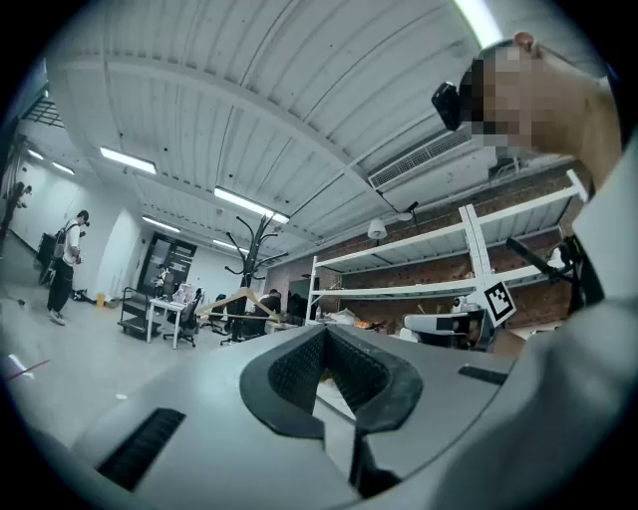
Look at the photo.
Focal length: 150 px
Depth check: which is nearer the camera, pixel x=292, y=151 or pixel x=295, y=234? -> Pixel x=292, y=151
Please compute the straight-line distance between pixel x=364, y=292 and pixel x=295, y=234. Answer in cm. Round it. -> Approx. 230 centimeters
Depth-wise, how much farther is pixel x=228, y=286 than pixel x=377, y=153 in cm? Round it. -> Approx. 349 centimeters
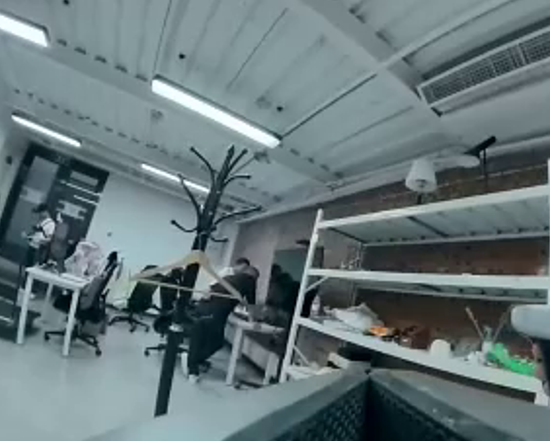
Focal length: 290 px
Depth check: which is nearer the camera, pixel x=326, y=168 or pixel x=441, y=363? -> Pixel x=441, y=363
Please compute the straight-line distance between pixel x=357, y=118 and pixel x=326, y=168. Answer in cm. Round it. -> Approx. 130 centimeters
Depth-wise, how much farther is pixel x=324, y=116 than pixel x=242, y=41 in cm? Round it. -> Approx. 60 centimeters
